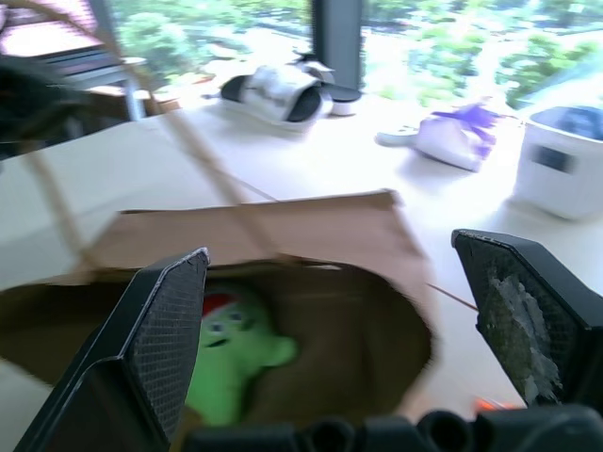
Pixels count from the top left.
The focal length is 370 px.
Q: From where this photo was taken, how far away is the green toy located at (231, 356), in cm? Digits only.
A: 22.6
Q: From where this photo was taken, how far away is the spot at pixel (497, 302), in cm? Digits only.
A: 8.1
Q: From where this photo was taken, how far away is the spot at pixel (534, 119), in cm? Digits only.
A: 38.3
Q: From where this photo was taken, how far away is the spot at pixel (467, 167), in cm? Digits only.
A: 46.3
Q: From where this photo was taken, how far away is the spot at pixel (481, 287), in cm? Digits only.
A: 8.8
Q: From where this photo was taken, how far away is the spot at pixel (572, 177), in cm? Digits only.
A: 34.1
